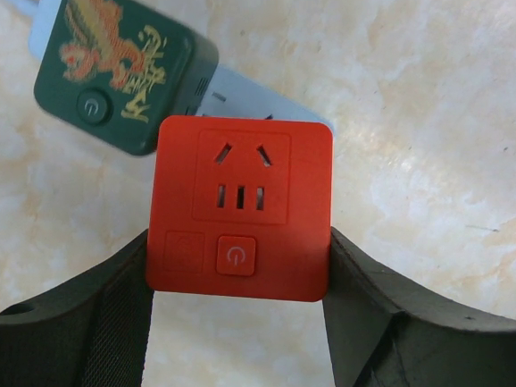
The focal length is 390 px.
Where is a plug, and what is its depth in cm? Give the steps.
Location: (128, 66)
Opposite edges: (89, 132), (151, 8)
Apparent size = √((151 − 89)² + (132 − 8)²) = 139 px
Physical size ≈ 5.4 cm
Depth = focal length × physical size ÷ apparent size = 390 × 5.4 ÷ 139 = 15.2 cm
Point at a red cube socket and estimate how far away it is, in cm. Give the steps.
Location: (241, 206)
Opposite edges: (235, 296), (245, 119)
Apparent size = √((245 − 235)² + (296 − 119)²) = 177 px
Physical size ≈ 5.8 cm
Depth = focal length × physical size ÷ apparent size = 390 × 5.8 ÷ 177 = 12.8 cm
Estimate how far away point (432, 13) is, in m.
0.21
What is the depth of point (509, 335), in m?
0.05
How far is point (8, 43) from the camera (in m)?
0.24
